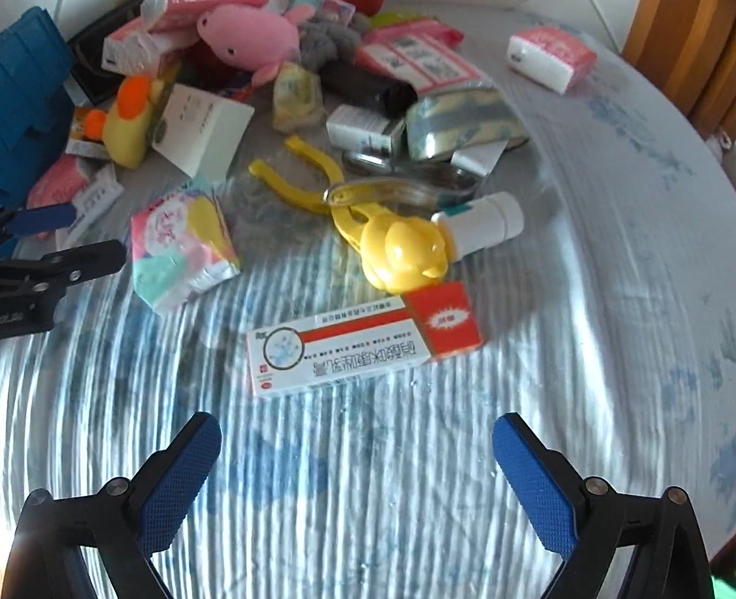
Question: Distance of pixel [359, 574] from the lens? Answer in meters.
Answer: Around 0.146 meters

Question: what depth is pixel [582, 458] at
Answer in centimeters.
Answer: Around 16.0 centimeters

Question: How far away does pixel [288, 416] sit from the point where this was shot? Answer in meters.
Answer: Around 0.190 meters

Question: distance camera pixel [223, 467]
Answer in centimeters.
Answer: Around 17.7 centimeters

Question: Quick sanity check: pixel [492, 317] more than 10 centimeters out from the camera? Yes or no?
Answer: Yes

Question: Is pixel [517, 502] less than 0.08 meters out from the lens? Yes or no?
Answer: No

